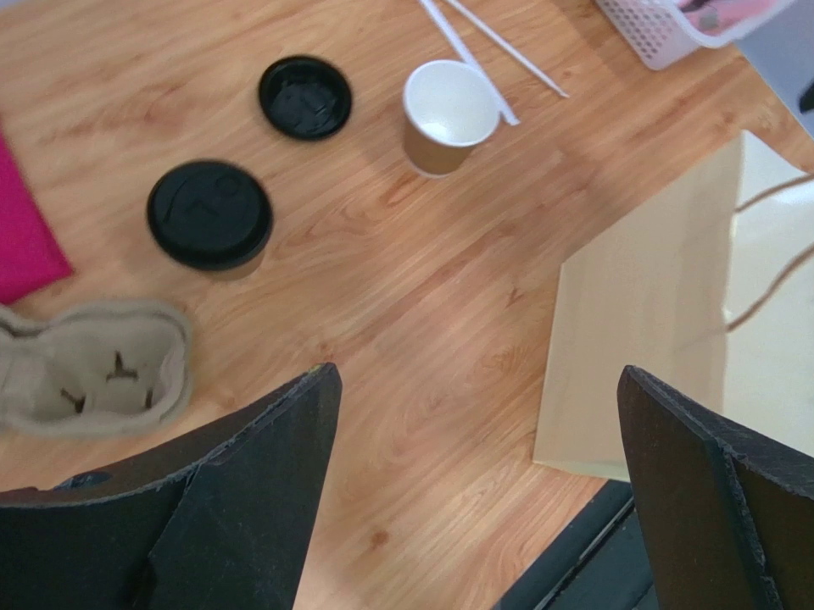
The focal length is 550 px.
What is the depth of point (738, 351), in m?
0.299
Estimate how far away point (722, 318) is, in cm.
30.5
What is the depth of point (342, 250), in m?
0.533
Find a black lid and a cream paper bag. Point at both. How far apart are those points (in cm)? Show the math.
Black lid: at (211, 213), depth ≈ 40.5 cm
Cream paper bag: at (666, 278), depth ≈ 37.5 cm
Difference in the image plane ≈ 33.0 cm
Depth difference = 40.5 − 37.5 = 3.0 cm
Total distance = √(difference in the image plane² + depth difference²) = √(33.0² + 3.0²) = 33.1 cm
